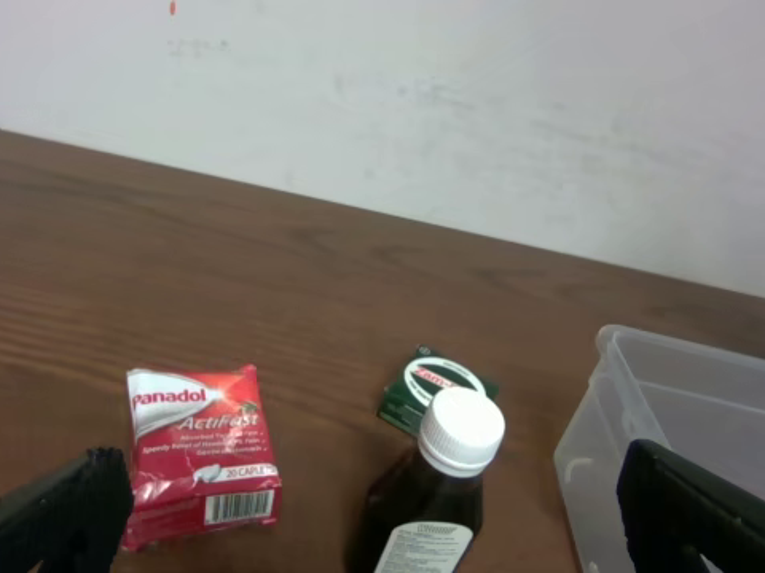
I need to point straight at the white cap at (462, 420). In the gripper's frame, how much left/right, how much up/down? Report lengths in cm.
right by 3.8 centimetres, then down by 5.8 centimetres
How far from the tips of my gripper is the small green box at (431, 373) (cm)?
25.8 centimetres
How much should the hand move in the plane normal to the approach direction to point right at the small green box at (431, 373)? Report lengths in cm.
right by 4.6 centimetres, then down by 13.3 centimetres
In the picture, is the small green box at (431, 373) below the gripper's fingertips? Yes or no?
no
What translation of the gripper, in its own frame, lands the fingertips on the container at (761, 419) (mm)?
right by 251 millimetres, then down by 144 millimetres, then forward by 183 millimetres
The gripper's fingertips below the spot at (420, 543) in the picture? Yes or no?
no
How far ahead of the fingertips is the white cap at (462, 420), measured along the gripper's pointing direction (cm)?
8.2 centimetres
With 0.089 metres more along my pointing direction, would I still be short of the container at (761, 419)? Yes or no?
yes
